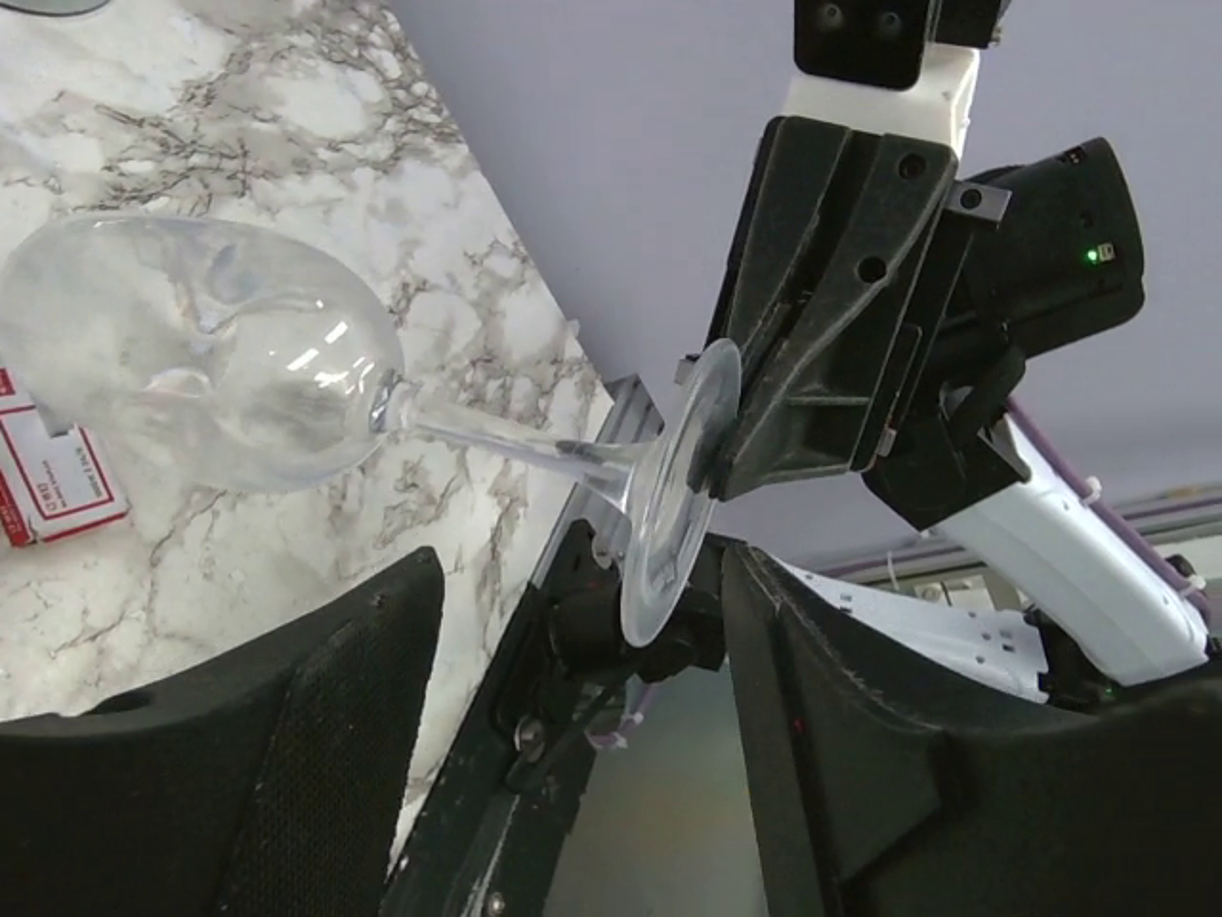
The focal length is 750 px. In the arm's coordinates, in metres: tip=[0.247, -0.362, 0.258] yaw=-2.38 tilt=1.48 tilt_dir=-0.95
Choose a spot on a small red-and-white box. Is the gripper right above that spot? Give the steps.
Small red-and-white box: at (62, 491)
Spot straight below the gripper: (4, 709)
Gap right in the picture: about -0.016 m (as if seen from straight overhead; perspective puts the point's pixel right of the landing spot)
Gap up in the picture: about 0.075 m
Picture right, in the arm's axes = (cos(yaw), sin(yaw)) = (cos(-2.38), sin(-2.38)) = (-0.724, -0.690)
Picture up, in the arm's axes = (-sin(yaw), cos(yaw)) = (0.690, -0.724)
Move = gap right * picture right + gap up * picture up = -0.016 * (-0.724, -0.690) + 0.075 * (0.690, -0.724) = (0.063, -0.043) m
Target = tip + move = (0.247, -0.362) + (0.063, -0.043) = (0.310, -0.405) m
Length of the move = sqrt(0.063^2 + (-0.043)^2) = 0.076 m
Lined up (within 0.02 m)? 0.076 >= 0.02, so no
